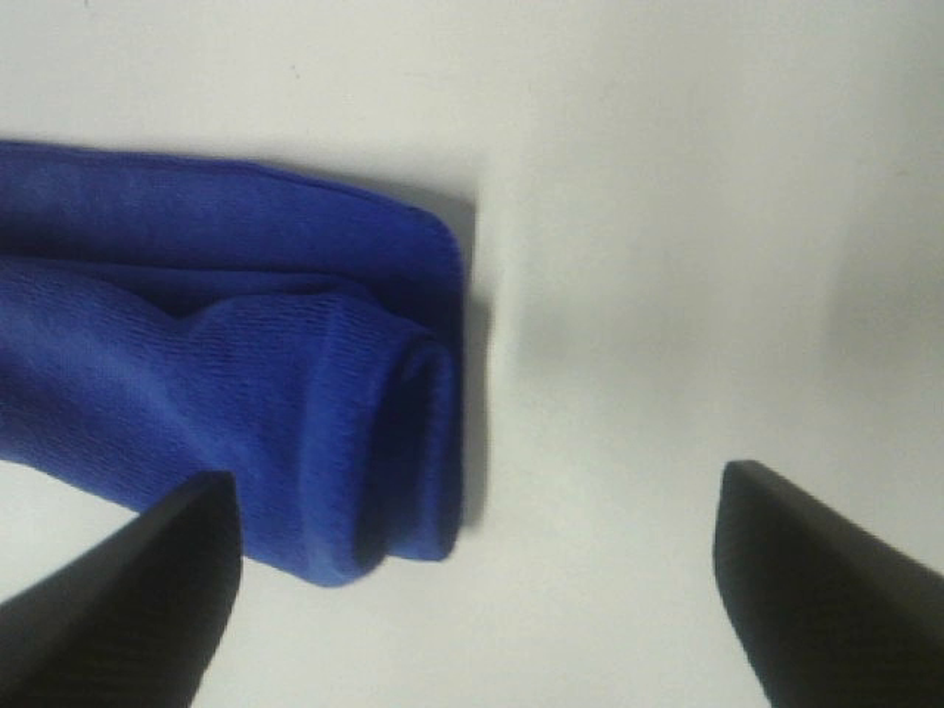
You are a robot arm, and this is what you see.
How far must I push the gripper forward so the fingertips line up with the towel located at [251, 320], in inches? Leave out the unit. 3.0
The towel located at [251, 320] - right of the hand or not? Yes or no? no
